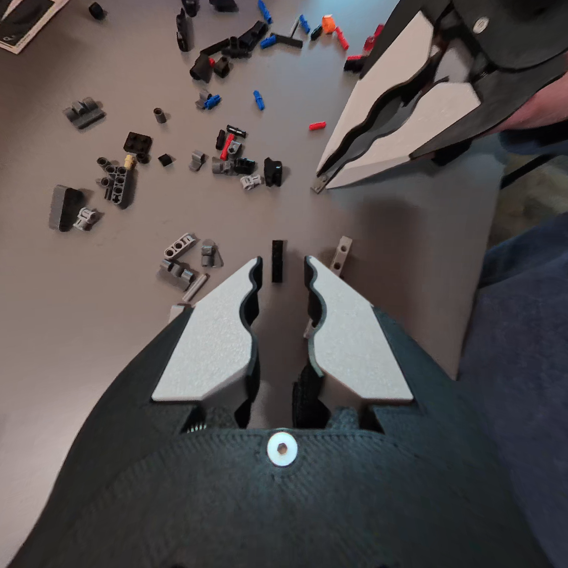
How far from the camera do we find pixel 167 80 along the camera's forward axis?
0.677 feet

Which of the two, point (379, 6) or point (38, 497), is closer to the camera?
point (38, 497)

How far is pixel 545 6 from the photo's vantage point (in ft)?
0.364

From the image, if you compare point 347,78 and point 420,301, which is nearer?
point 420,301

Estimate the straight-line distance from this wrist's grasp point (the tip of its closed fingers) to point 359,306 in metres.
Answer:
0.069

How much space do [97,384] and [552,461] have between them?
26.1 cm

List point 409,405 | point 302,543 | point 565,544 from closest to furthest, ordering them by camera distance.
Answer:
point 302,543 → point 409,405 → point 565,544

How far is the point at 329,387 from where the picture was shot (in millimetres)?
68

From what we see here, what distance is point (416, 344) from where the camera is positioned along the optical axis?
0.078 m

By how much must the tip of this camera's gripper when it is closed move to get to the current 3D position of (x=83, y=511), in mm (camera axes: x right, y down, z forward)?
(-37, 58, -107)

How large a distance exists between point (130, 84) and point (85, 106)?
42mm

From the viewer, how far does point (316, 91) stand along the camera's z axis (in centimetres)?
22.4

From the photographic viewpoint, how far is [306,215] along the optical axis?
198mm

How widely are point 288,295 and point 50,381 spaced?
165 millimetres

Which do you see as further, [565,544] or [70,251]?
[70,251]

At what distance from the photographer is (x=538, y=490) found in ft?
0.401

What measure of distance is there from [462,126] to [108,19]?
0.303m

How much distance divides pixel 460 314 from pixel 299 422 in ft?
0.512

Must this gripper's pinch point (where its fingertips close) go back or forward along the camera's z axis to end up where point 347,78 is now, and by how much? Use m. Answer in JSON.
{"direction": "forward", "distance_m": 0.080}

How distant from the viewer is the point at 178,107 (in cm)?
20.2

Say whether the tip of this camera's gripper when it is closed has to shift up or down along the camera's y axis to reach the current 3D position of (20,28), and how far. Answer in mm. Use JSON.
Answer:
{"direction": "up", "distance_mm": 196}

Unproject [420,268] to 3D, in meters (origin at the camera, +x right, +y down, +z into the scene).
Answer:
(0.116, -0.013, 0.201)

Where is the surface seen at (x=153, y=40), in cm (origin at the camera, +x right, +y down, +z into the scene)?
(-11.6, -21.6, 21.2)

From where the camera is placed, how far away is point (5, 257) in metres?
0.163

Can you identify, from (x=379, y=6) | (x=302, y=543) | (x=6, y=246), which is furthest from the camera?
(x=379, y=6)

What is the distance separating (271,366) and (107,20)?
0.328 metres

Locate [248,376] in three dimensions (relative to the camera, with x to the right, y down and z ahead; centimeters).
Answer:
(-1.1, 2.7, 7.0)
